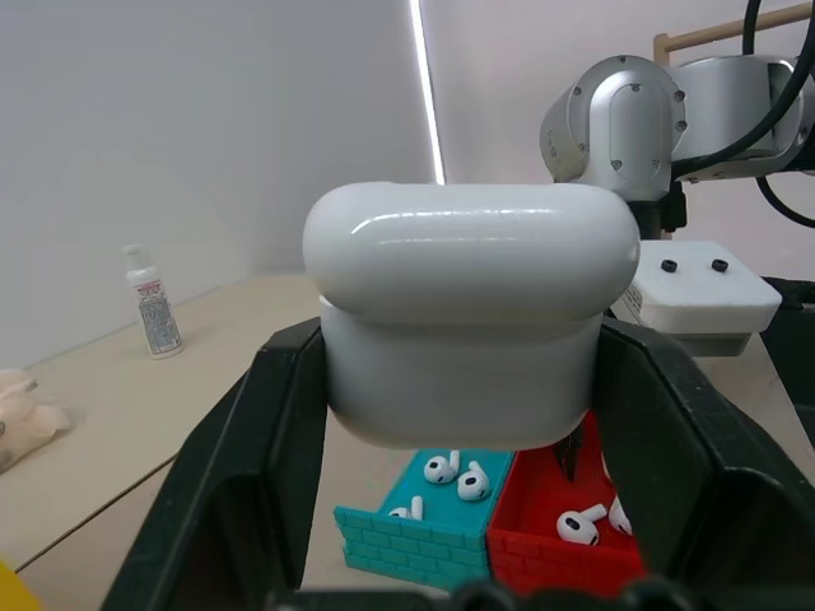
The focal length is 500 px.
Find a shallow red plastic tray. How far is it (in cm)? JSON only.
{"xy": [530, 559], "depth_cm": 19.2}
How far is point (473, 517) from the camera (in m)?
0.25
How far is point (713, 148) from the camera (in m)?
0.25
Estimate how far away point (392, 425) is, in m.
0.09
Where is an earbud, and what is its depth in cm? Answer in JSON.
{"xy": [439, 471], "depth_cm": 27.4}
